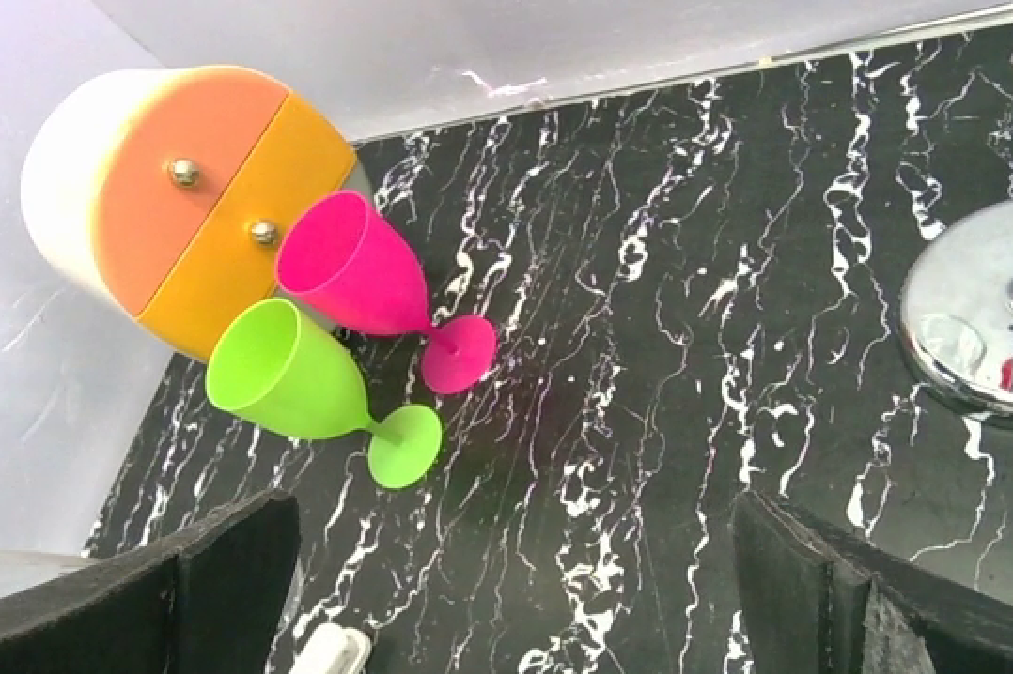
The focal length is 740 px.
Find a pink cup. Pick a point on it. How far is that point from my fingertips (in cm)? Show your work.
Where the fingertips would meet: pixel (513, 503), depth ≈ 14.9 cm
Pink cup: pixel (354, 261), depth ≈ 47.6 cm
Forward = object depth − fingertip depth = 47.6 − 14.9 = 32.7 cm
Right of the fingertips ≈ -12.1 cm
Down from the fingertips ≈ -11.9 cm
Straight-line distance = √(forward² + right² + down²) = √(32.7² + (-12.1)² + (-11.9)²) = 36.8 cm
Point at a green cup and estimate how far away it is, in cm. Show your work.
Position in the image: (254, 361)
Edges: (219, 338), (440, 443)
Span in the image = √((440 − 219)² + (443 − 338)²) = 245 px
True span ≈ 18.3 cm
Distance from the camera = focal length × true span / span in the image = 740 × 18.3 / 245 = 55.3 cm
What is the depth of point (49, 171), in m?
0.57
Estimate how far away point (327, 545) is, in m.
0.61
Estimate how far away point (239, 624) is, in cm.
11.8
